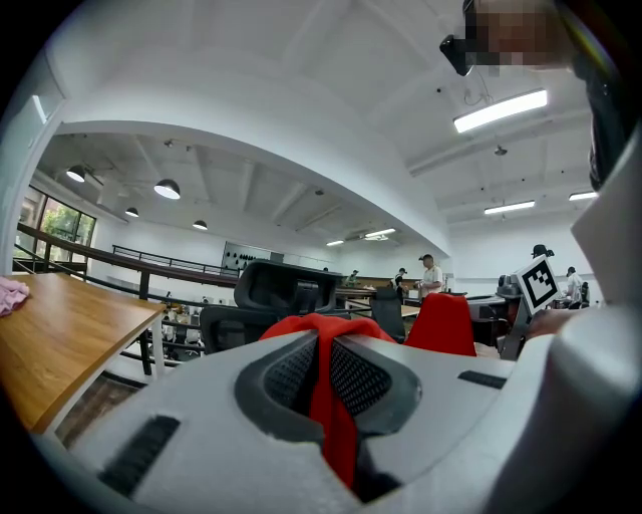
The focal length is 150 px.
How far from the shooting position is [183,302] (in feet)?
2.88

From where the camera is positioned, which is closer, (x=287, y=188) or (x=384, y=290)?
(x=384, y=290)

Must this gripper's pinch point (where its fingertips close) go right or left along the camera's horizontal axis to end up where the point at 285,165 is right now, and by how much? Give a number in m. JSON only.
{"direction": "left", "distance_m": 0.388}

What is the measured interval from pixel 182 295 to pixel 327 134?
765.2cm

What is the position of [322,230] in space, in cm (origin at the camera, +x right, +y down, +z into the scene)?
(8.2, -110.2, 650.6)

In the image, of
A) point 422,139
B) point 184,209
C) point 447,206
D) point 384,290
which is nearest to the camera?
point 384,290

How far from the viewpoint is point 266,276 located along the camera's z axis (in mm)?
387

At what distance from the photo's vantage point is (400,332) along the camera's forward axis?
63.47 inches

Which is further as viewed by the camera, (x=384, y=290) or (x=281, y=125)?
(x=384, y=290)

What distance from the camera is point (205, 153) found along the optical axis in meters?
2.93

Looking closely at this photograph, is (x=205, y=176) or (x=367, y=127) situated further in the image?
(x=205, y=176)

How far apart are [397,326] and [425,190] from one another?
3.50 metres

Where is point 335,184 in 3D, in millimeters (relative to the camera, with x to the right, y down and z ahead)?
(181, -867, 1725)

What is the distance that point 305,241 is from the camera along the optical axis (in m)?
6.70

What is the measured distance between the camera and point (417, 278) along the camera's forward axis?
4942 mm

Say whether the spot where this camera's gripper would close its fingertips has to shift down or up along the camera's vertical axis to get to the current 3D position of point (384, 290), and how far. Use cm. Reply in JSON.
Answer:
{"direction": "down", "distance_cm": 40.4}

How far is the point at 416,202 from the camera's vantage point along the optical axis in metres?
2.88

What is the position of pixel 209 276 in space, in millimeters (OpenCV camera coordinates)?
(-864, 163, 1012)

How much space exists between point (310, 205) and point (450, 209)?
4577 mm

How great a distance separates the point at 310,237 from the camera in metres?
6.64

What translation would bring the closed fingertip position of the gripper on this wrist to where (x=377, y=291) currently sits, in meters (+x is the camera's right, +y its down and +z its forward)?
(0.715, 0.403, 1.709)

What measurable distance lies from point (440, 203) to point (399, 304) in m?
3.68

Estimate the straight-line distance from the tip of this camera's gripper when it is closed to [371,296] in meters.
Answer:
1.91

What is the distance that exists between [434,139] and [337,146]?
6.719 ft

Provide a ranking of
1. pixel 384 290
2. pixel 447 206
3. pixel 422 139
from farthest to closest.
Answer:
pixel 447 206 → pixel 422 139 → pixel 384 290

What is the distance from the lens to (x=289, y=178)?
4.02m

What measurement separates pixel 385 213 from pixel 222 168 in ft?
14.89
